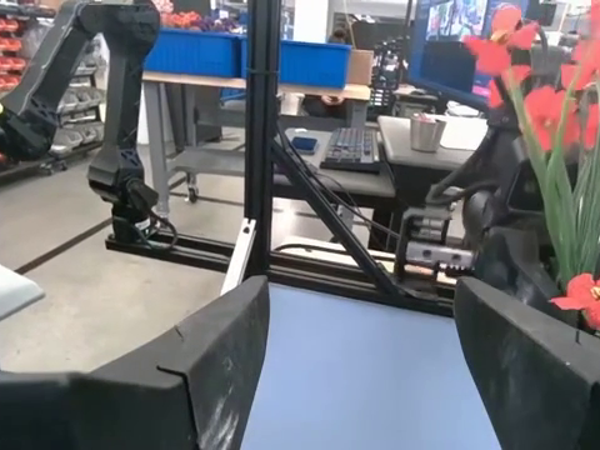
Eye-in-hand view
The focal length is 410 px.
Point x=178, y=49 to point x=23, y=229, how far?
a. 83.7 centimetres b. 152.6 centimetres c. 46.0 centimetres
b

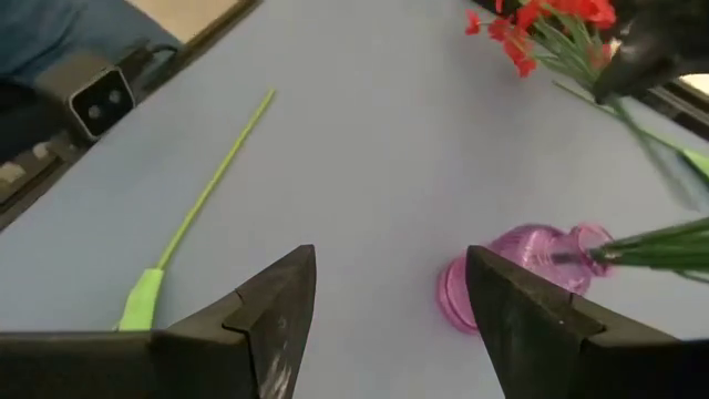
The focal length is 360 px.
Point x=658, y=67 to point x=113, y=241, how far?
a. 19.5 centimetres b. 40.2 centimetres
b

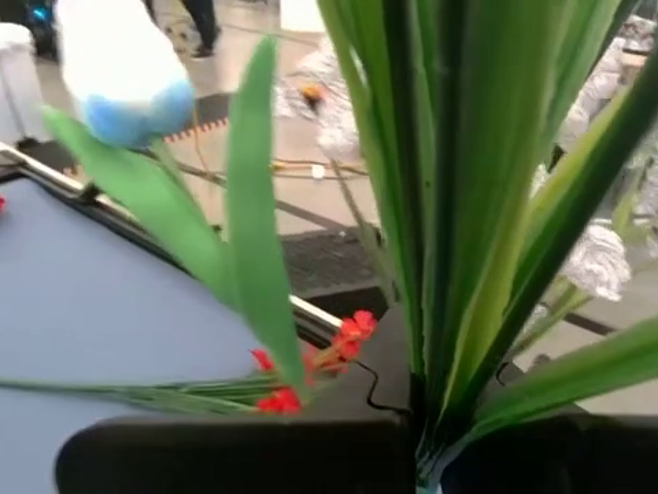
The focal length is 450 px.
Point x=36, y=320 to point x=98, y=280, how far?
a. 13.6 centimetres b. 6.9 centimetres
b

